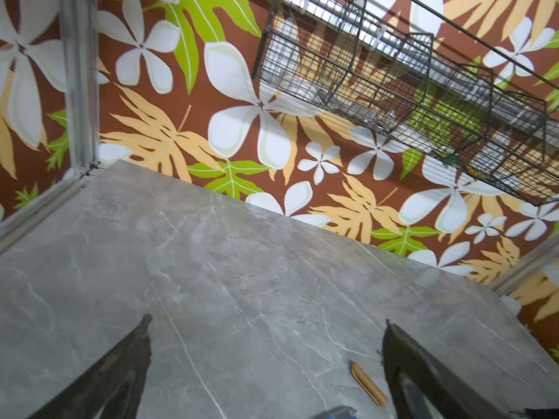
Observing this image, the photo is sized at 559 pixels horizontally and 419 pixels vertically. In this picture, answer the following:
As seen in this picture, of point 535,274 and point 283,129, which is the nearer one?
point 283,129

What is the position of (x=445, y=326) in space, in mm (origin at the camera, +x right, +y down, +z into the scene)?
(363, 240, 540)

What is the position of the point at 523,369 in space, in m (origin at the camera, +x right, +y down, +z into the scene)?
(0.518, 0.320, 0.536)

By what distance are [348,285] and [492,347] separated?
1.161 feet

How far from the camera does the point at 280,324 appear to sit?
0.372m

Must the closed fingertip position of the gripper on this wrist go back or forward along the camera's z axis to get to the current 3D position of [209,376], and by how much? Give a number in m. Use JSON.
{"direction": "forward", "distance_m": 0.185}

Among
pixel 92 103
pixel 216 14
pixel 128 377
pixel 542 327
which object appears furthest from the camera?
pixel 542 327

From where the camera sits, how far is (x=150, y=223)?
1.353 ft

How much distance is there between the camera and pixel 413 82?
451 mm

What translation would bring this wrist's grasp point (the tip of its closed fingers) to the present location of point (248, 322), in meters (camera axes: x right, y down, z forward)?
(-0.040, 0.109, 0.258)

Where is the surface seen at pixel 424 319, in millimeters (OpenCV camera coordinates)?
(312, 222, 530)

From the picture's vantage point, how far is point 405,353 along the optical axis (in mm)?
83

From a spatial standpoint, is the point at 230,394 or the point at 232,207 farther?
the point at 232,207

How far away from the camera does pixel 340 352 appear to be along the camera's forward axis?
0.381 meters

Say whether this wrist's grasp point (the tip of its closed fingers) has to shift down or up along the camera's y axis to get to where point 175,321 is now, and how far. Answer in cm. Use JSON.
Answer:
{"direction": "down", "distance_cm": 9.1}

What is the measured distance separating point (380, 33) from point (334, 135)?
7.01 inches

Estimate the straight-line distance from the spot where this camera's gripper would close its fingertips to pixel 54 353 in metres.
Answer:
0.285

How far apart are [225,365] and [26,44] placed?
0.491 m

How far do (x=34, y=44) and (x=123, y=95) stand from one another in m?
0.135

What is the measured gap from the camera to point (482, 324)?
606mm

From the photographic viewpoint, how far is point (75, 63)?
1.258 feet

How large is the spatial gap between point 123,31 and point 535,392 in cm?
100.4

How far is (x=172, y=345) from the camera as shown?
0.287 m

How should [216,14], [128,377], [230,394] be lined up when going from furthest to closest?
[216,14]
[230,394]
[128,377]

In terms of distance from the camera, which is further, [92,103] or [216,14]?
[92,103]

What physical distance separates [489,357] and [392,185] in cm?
38.8

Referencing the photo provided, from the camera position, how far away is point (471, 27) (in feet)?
1.383
